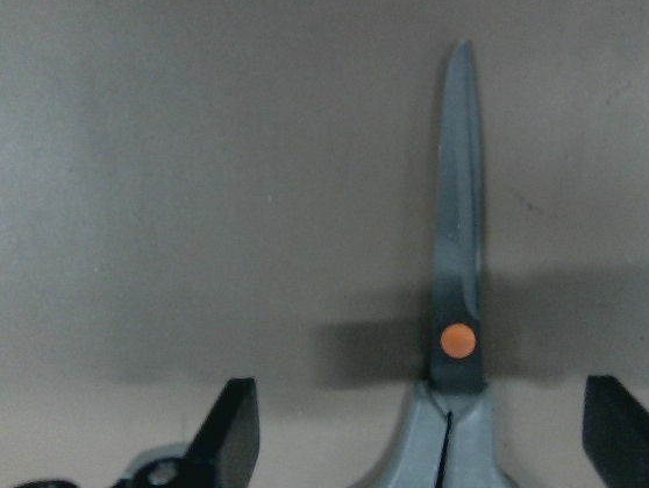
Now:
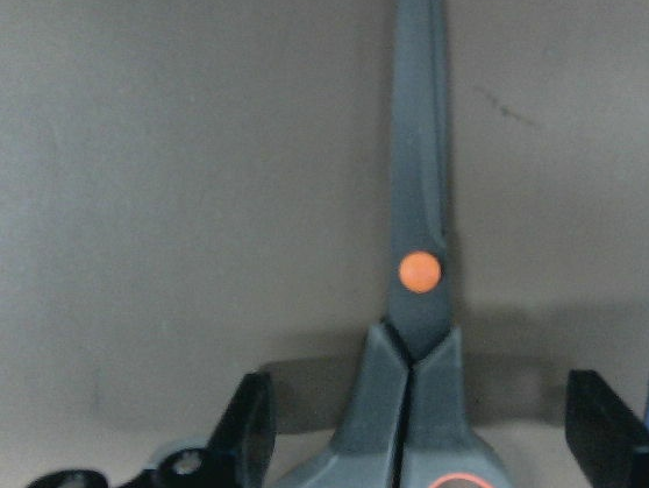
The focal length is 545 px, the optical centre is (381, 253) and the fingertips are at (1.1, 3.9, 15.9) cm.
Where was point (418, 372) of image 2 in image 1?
[456, 423]
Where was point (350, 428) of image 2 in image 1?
[397, 468]
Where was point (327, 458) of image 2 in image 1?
out of view
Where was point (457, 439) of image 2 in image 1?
[489, 479]
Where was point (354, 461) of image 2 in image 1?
out of view
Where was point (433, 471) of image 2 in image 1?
out of view
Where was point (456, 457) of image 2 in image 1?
out of view
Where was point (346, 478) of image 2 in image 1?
out of view
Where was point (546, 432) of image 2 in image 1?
[565, 470]
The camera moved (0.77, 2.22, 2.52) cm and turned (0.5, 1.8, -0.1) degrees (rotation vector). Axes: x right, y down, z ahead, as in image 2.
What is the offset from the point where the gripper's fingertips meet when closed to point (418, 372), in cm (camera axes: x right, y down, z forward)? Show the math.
In image 1: (456, 423)
Lens distortion: small
Without the rotation = (456, 423) rotated by (-0.5, -1.8, 0.1) degrees = (439, 428)
Parallax in y = 428 − 372 = 56 px
Pixels from centre = 428 − 253 = 175 px
Depth = (focal length × move down − pixels from centre × move ahead) / parallax = (545 × 2.22 − 175 × 2.52) / 56 = (1209.9 − 441) / 56 = 768.9 / 56 = 13.7 cm
Right of the camera = (x − centre x) × depth / focal length = (418 − 381) × 13.7 / 545 = 0.9 cm
Down from the camera = (y − centre y) × depth / focal length = (372 − 253) × 13.7 / 545 = 3.0 cm
From the fingertips = (right, down, depth) − fingertips = (0.9, 3.0, 13.7) − (1.1, 3.9, 15.9) = (-0.2, -0.9, -2.2) cm
Is that point where the fingertips would close? maybe
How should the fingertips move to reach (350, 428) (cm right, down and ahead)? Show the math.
In image 1: (397, 468)
Lens distortion: small
Without the rotation = (397, 468) rotated by (-0.5, -1.8, 0.1) degrees = (380, 473)
Parallax in y = 473 − 428 = 45 px
Pixels from centre = 473 − 253 = 220 px
Depth = (focal length × move down − pixels from centre × move ahead) / parallax = (545 × 2.22 − 220 × 2.52) / 45 = (1209.9 − 554.4) / 45 = 655.5 / 45 = 14.6 cm
Right of the camera = (x − centre x) × depth / focal length = (350 − 381) × 14.6 / 545 = -0.8 cm
Down from the camera = (y − centre y) × depth / focal length = (428 − 253) × 14.6 / 545 = 4.7 cm
From the fingertips = (right, down, depth) − fingertips = (-0.8, 4.7, 14.6) − (1.1, 3.9, 15.9) = (-1.9, 0.8, -1.3) cm
Is that point where the fingertips would close? yes
